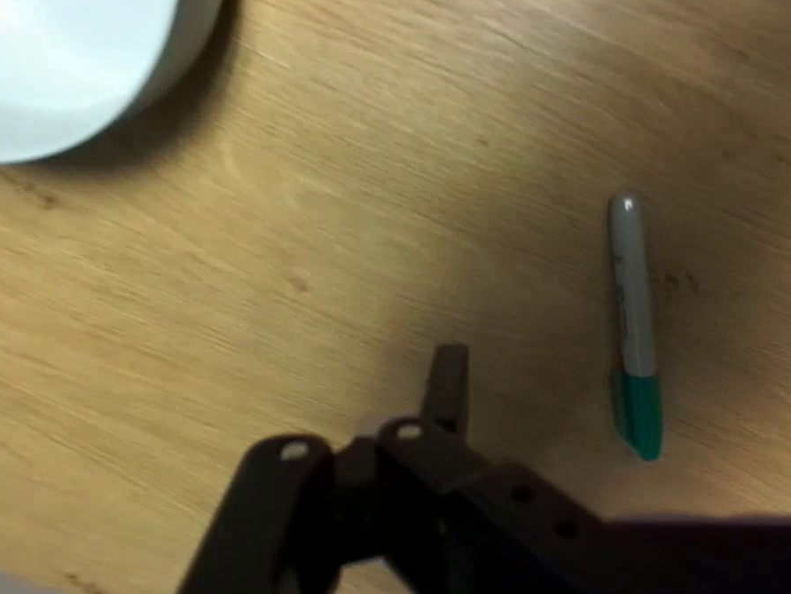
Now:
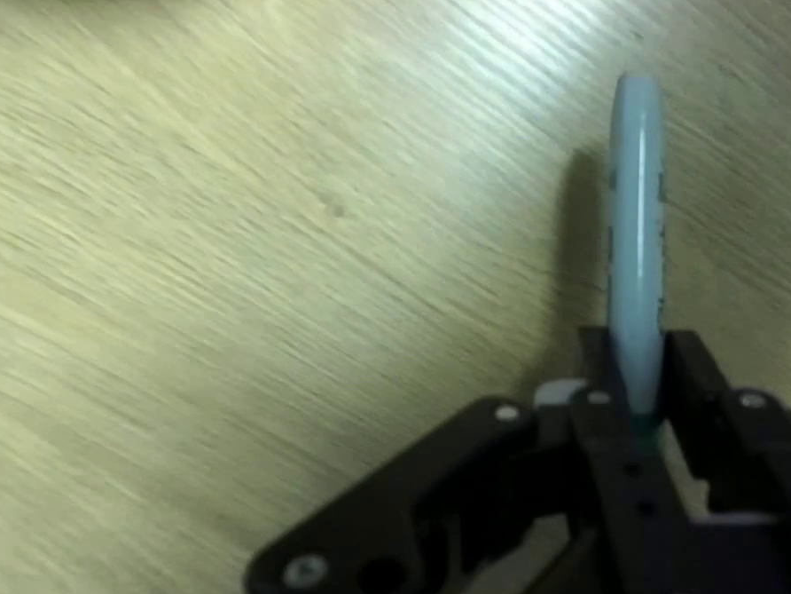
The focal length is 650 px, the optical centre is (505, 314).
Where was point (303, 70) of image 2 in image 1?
[259, 201]
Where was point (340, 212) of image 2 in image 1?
[304, 288]
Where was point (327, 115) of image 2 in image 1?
[282, 228]
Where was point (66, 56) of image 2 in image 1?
[111, 216]
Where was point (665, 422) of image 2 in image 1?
moved
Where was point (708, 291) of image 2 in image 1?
[569, 308]
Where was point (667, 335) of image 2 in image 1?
moved
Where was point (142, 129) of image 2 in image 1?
[169, 253]
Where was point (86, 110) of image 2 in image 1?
[132, 247]
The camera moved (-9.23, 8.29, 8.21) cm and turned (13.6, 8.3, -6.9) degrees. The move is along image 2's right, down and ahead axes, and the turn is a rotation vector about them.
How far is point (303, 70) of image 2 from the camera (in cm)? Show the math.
Same point in image 1: (259, 201)
Lens distortion: small
Corrected for the turn = (259, 201) rotated by (-13.6, -8.3, 6.9) degrees = (157, 318)
Parallax in y = 318 − 70 = 248 px
Pixels from centre = 318 − 314 = 4 px
Depth = (focal length × move down − pixels from centre × move ahead) ÷ parallax = (650 × 8.29 − 4 × 8.21) ÷ 248 = (5388.5 − 32.84) ÷ 248 = 5355.66 ÷ 248 = 21.6 cm
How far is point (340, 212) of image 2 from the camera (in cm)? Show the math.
Same point in image 1: (304, 288)
Lens distortion: small
Corrected for the turn = (304, 288) rotated by (-13.6, -8.3, 6.9) degrees = (186, 415)
Parallax in y = 415 − 212 = 203 px
Pixels from centre = 415 − 314 = 101 px
Depth = (focal length × move down − pixels from centre × move ahead) ÷ parallax = (650 × 8.29 − 101 × 8.21) ÷ 203 = (5388.5 − 829.21) ÷ 203 = 4559.29 ÷ 203 = 22.5 cm
